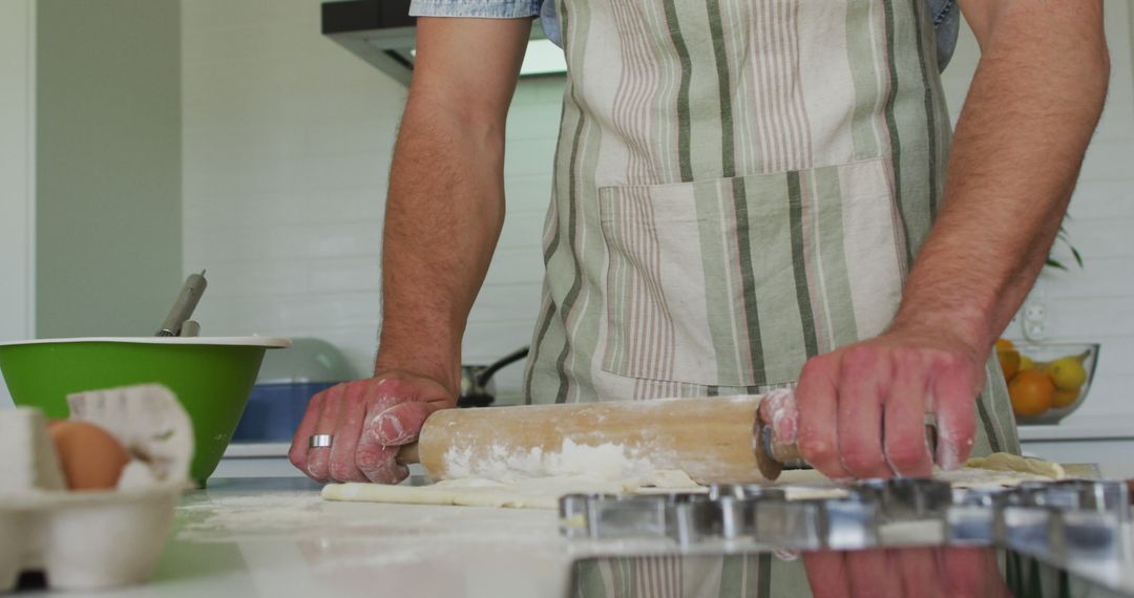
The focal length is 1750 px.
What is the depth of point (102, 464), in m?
0.807
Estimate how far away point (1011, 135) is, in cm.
129.0
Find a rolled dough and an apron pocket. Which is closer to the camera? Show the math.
Rolled dough: at (656, 482), depth: about 116.8 cm
Apron pocket: at (749, 273), depth: about 143.4 cm
Depths: 116.8 < 143.4
Closer: rolled dough
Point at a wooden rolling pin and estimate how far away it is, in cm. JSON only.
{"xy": [603, 440], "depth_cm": 121.6}
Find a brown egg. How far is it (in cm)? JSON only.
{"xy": [87, 454], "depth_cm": 80.6}
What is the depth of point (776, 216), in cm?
142.7
